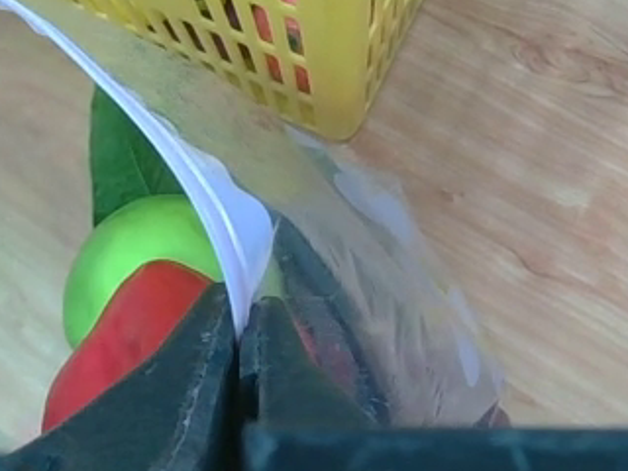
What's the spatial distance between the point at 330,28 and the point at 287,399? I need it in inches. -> about 9.1 in
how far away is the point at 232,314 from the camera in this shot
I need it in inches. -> about 5.2 in
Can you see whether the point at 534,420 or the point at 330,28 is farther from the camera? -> the point at 534,420
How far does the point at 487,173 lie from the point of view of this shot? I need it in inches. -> about 18.3 in
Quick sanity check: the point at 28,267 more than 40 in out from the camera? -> no
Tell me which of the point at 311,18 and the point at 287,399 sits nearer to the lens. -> the point at 287,399
